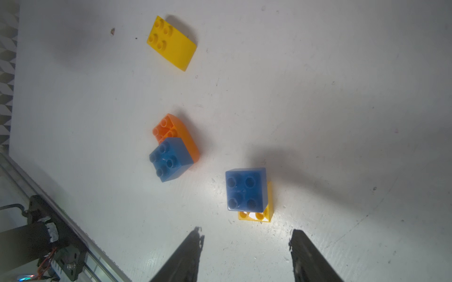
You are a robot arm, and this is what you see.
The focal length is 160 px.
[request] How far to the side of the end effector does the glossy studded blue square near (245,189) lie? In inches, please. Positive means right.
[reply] 0.2
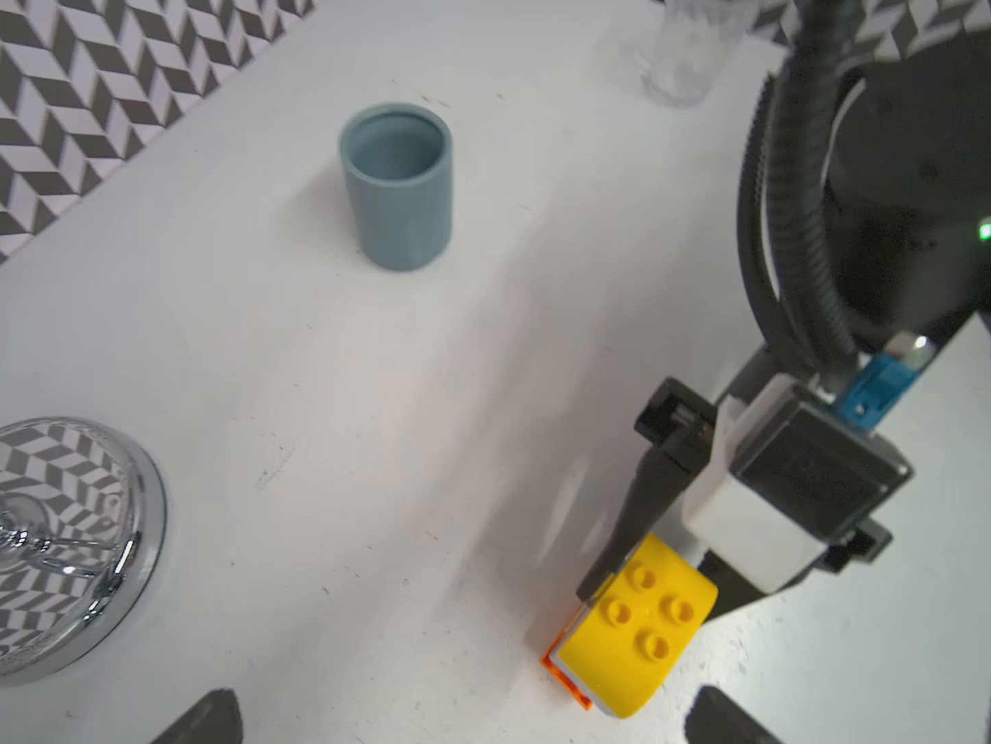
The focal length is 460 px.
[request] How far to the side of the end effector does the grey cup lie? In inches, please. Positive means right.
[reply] -0.8
